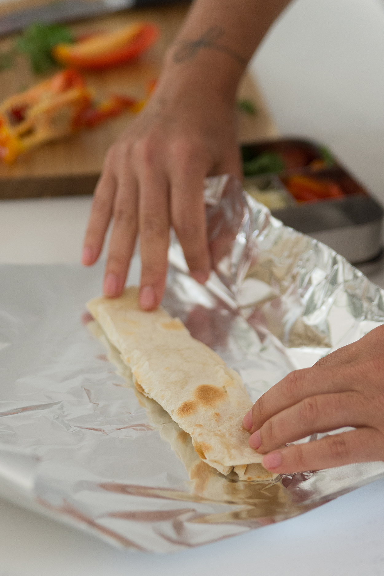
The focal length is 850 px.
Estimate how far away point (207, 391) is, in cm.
52.1
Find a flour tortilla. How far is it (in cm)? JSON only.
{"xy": [182, 378], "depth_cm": 53.2}
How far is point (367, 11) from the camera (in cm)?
96.6
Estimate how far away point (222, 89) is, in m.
0.693
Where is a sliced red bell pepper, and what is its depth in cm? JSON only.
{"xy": [107, 48], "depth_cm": 97.2}
